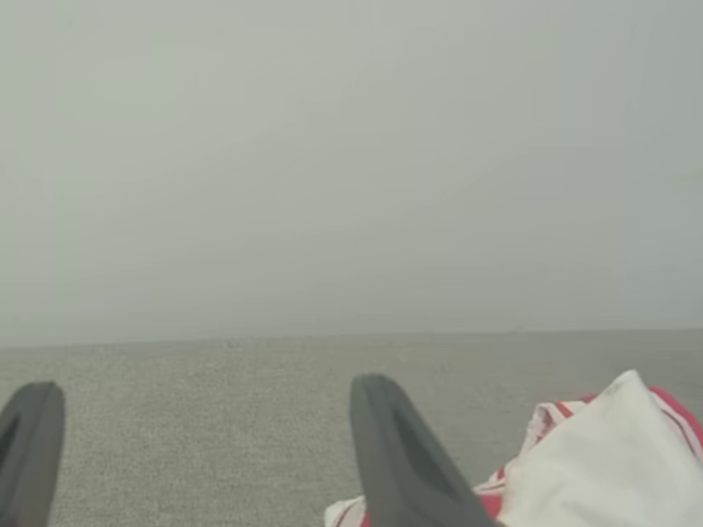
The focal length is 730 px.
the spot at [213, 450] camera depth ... 35.7 cm
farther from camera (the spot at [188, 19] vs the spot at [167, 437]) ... the spot at [188, 19]
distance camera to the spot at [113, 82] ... 56.4 cm
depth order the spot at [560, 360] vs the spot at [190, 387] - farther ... the spot at [560, 360]
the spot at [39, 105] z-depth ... 55.4 cm
